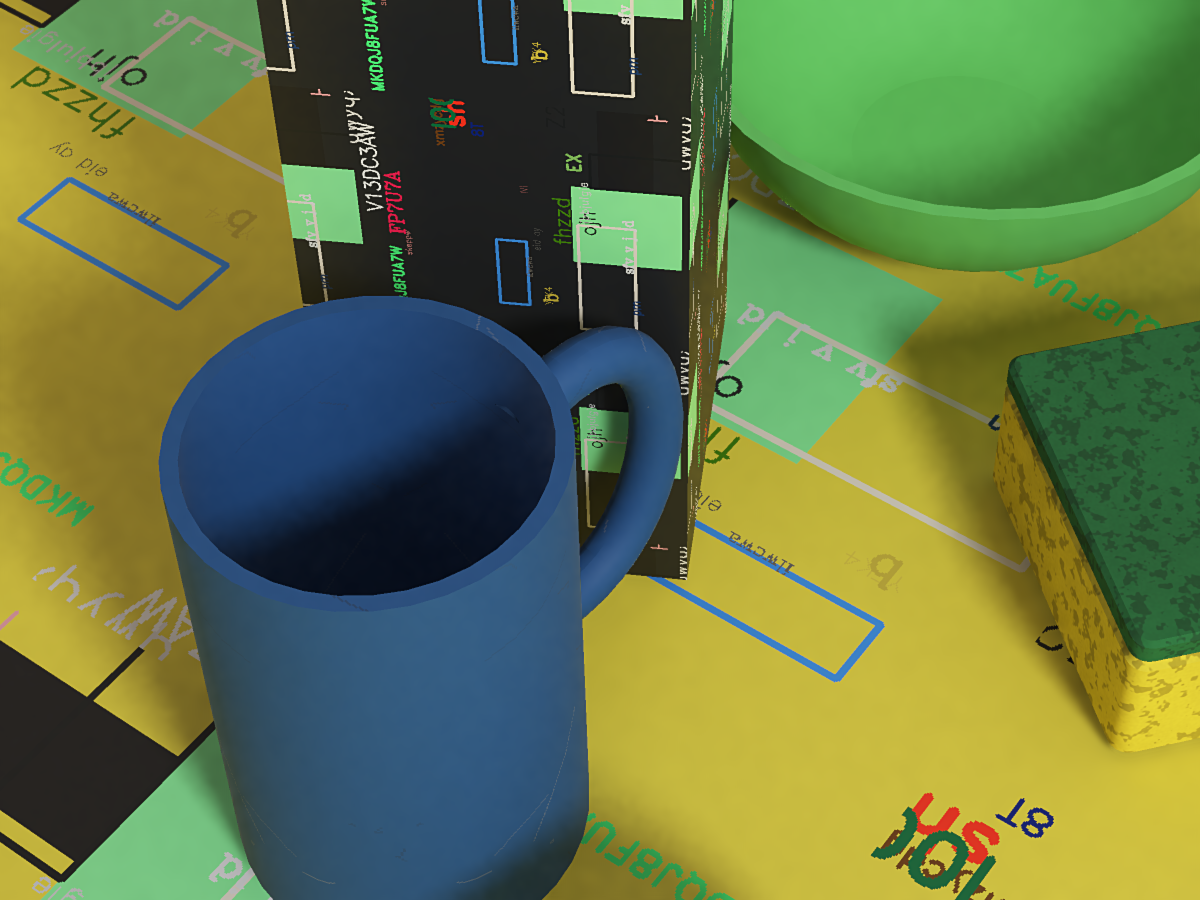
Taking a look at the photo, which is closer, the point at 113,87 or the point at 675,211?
the point at 675,211

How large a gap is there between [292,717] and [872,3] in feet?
0.885

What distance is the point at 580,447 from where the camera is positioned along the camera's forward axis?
49.5 cm

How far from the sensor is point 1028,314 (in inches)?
22.35

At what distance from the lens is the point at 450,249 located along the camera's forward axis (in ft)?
1.507

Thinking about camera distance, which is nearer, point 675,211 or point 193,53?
point 675,211

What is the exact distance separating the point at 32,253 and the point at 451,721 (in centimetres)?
21.4

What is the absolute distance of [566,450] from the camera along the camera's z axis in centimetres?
41.2

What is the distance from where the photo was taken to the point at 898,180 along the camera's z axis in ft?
1.934

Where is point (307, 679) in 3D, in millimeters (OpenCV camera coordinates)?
(-45, 36, 408)

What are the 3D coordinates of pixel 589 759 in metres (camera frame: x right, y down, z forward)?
(-0.002, 0.058, 0.495)

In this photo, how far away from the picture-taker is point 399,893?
0.454 meters

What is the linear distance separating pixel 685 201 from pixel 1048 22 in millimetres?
201

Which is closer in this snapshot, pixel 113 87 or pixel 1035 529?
pixel 1035 529

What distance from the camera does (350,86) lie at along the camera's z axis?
0.433 metres

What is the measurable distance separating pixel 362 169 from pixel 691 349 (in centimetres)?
7.0

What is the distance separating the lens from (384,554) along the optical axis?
0.482 m
